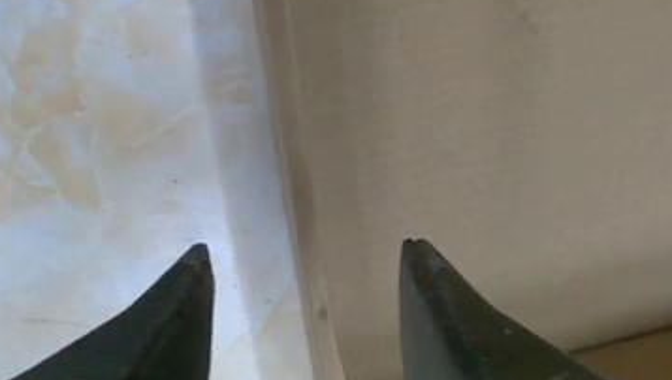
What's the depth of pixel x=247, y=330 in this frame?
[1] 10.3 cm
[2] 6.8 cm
1
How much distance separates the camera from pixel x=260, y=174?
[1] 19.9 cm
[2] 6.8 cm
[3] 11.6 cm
1
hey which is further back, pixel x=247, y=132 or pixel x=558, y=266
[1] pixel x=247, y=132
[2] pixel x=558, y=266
2
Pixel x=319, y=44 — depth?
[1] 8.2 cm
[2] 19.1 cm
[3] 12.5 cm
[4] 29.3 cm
2
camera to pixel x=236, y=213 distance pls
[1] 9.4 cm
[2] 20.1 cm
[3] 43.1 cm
2
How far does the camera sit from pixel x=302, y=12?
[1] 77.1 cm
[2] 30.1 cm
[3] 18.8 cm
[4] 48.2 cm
3
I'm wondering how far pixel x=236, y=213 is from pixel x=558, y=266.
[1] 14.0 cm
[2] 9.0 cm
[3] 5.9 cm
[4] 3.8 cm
2
